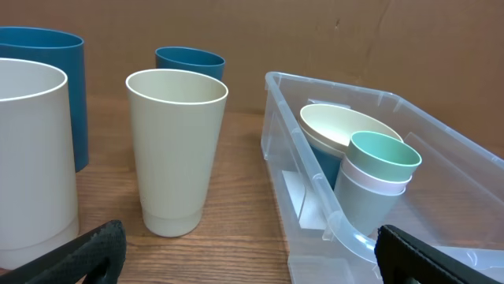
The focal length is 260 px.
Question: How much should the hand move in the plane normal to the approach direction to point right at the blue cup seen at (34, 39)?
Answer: Shift 259 mm to the left and 50 mm up.

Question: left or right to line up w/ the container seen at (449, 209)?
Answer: Hmm, right.

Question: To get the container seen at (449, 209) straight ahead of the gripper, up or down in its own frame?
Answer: To aim directly at the container seen at (449, 209), the end effector must shift, in its own frame, down.

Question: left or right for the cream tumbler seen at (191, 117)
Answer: Left for the cream tumbler seen at (191, 117).

